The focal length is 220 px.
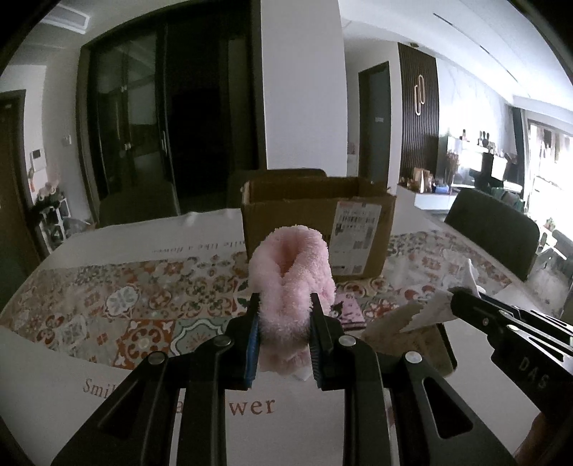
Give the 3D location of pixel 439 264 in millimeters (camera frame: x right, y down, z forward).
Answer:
(340, 44, 394)

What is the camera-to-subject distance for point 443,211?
2.266 meters

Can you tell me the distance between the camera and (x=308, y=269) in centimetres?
12.0

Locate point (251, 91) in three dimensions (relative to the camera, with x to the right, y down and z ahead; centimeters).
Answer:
(-22.2, -105.1, 124.9)

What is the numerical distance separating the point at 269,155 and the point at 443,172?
2.598 meters

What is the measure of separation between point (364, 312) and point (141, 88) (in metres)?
1.926

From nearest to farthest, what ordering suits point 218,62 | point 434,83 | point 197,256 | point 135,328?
point 135,328, point 197,256, point 218,62, point 434,83

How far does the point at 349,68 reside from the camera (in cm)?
273.9

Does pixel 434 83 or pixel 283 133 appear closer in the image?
pixel 283 133

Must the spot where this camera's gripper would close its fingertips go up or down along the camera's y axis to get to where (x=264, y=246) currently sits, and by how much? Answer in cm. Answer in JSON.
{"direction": "up", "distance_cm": 3.3}

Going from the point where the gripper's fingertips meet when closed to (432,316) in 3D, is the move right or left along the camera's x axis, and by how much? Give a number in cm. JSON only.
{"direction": "right", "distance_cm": 11.0}

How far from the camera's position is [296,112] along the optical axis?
1.300 metres

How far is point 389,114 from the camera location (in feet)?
7.826

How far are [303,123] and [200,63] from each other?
0.935 m

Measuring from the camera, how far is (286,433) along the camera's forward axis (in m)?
0.159

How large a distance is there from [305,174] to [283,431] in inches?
29.38

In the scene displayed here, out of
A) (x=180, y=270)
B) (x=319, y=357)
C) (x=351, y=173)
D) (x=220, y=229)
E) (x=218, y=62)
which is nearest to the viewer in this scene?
(x=319, y=357)

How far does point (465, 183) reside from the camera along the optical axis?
2.374 metres

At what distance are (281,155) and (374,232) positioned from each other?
126.6 centimetres

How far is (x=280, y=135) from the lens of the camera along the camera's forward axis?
1365 mm

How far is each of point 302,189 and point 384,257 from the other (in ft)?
0.662

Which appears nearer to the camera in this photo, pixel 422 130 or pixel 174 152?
pixel 174 152

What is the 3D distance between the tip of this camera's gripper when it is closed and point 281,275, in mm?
16

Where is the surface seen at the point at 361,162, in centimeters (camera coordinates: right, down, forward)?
(133.7, -139.8, 344.7)

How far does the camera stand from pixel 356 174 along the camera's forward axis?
142.07 inches

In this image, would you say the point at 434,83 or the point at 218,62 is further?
the point at 434,83

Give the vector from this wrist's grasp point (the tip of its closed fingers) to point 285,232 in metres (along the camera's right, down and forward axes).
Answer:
(0.001, -0.042, 0.012)
